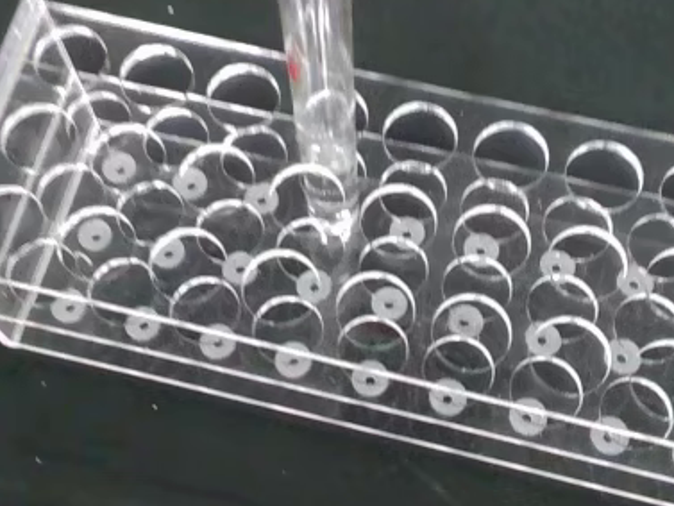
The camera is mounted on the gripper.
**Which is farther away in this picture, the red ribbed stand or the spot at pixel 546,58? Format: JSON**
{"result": null}

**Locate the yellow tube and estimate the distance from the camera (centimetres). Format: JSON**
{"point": null, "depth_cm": null}

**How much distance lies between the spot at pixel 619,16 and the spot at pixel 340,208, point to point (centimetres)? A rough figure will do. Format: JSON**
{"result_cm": 13}

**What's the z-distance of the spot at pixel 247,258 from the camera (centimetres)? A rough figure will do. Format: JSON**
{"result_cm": 34}

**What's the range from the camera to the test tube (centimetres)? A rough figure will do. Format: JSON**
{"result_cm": 24}

